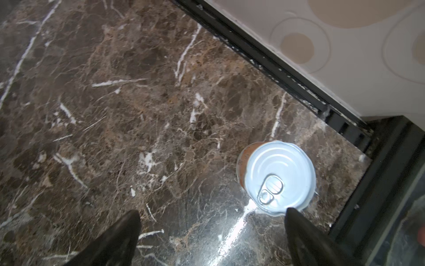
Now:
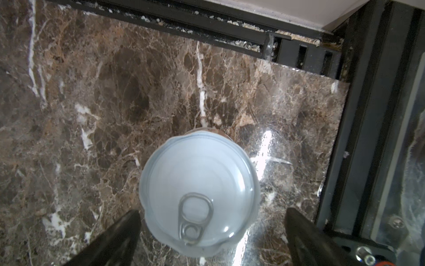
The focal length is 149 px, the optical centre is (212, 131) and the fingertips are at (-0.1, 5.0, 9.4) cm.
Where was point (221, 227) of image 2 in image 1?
[283, 202]
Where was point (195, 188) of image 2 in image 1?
[278, 172]
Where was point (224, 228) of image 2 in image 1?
[285, 204]
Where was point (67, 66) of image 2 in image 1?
[202, 69]
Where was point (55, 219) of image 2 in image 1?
[148, 157]
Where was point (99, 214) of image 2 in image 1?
[179, 167]
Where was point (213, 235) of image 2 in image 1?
[277, 205]
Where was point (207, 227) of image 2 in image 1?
[276, 198]
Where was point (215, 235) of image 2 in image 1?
[278, 206]
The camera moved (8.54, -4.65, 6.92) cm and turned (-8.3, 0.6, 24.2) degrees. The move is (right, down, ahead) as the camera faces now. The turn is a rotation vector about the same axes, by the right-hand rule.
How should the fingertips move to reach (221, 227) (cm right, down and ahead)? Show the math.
Same point in image 1: (283, 202)
Lens distortion: small
With the camera's turn undone = (283, 202) rotated by (8.3, -0.6, -24.2) degrees = (296, 145)
Parallax in y = 145 - 227 = -82 px
Pixels from centre = 145 - 131 = 14 px
Depth = (focal length · move down - pixels from centre · move ahead) / parallax = (149 · (-4.65) - 14 · 6.92) / (-82) = (-692.85 - 96.88) / (-82) = -789.73 / (-82) = 9.6 cm
Right of the camera ≈ 0.6 cm
Down from the camera ≈ 5.8 cm
From the fingertips = (right, down, depth) - fingertips = (0.6, 5.8, 9.6) - (-0.1, 5.0, 9.4) = (0.7, 0.8, 0.2) cm
Between the fingers? yes
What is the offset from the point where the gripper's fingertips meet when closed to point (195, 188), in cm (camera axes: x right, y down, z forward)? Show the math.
Same point in image 1: (278, 172)
Lens distortion: small
With the camera's turn undone = (278, 172) rotated by (8.3, -0.6, -24.2) degrees = (282, 121)
Parallax in x = 282 - 195 = 87 px
Pixels from centre = 282 - 212 = 70 px
Depth = (focal length · move right - pixels from centre · move ahead) / parallax = (149 · 8.54 - 70 · 6.92) / 87 = (1272.46 - 484.4) / 87 = 788.06 / 87 = 9.1 cm
Right of the camera ≈ -1.0 cm
Down from the camera ≈ 3.2 cm
From the fingertips = (right, down, depth) - fingertips = (-1.0, 3.2, 9.1) - (-0.1, 5.0, 9.4) = (-0.9, -1.8, -0.3) cm
Between the fingers? no
